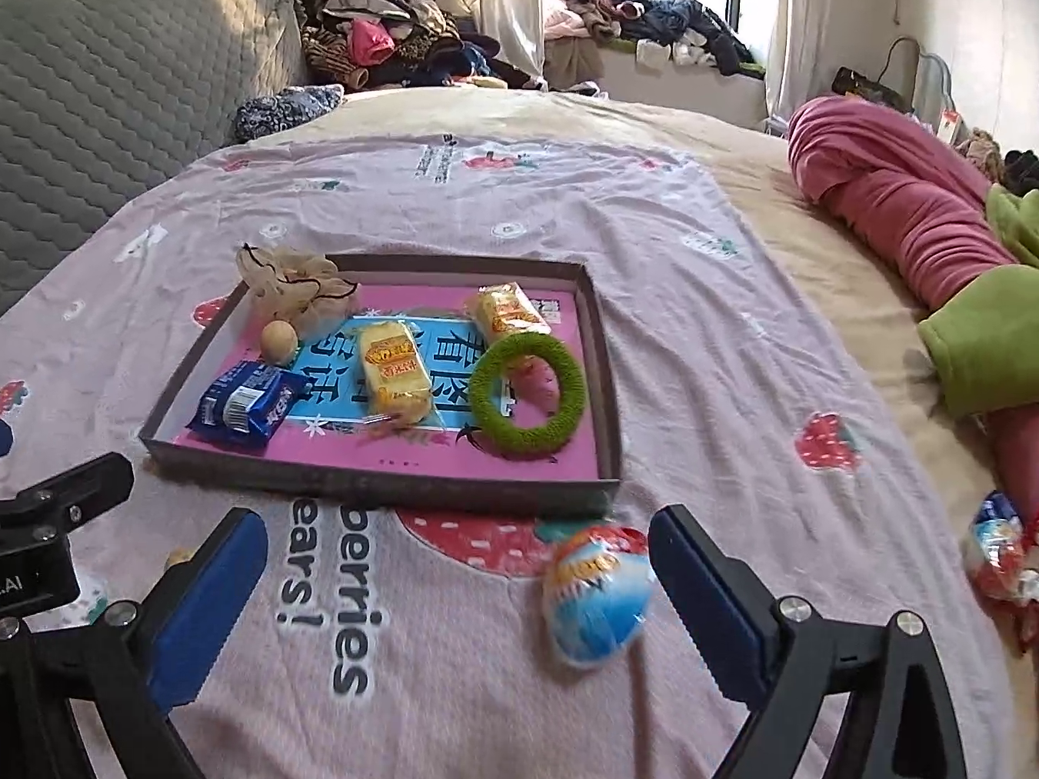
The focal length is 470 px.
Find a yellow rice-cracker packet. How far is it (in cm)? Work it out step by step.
Position in the image: (398, 384)
Opposite edges: (365, 380), (424, 367)
Span in the image = sqrt((424 - 365)**2 + (380 - 367)**2) = 60 px
Actual span ~ 3.8 cm
Depth = focal length * actual span / span in the image = 470 * 3.8 / 60 = 29.8 cm
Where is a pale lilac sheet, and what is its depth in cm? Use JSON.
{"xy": [467, 731], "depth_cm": 15.8}
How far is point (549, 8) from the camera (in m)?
1.92
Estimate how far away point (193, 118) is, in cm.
86.2
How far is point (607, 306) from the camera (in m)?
0.39
